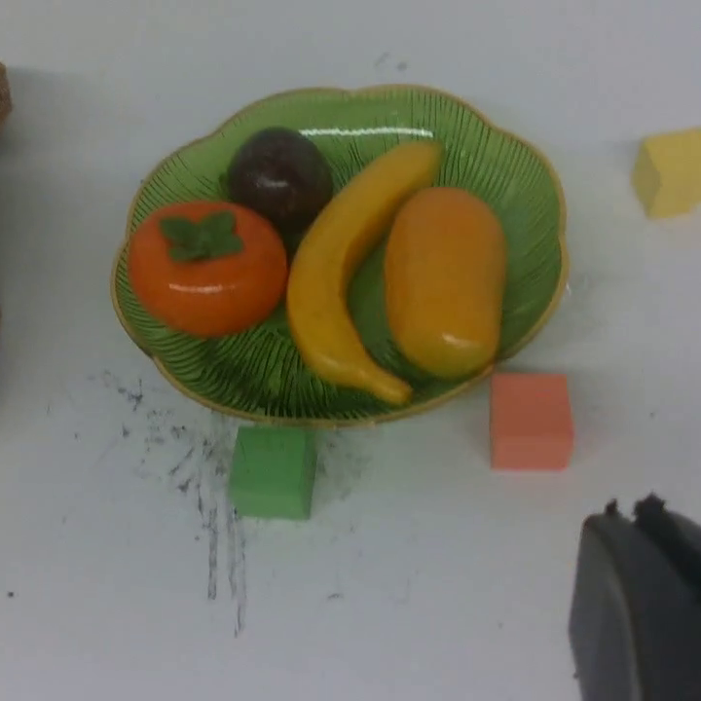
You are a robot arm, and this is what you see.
- the persimmon at column 203, row 269 width across: 9cm
- depth reading for the dark mangosteen at column 279, row 178: 50cm
- width (the dark mangosteen at column 279, row 178): 6cm
- width across the mango at column 443, row 280: 6cm
- the green plate at column 524, row 176 to the banana at column 339, row 264 dist: 12cm
- the mango at column 443, row 280 or the green plate at column 524, row 176 farther away: the green plate
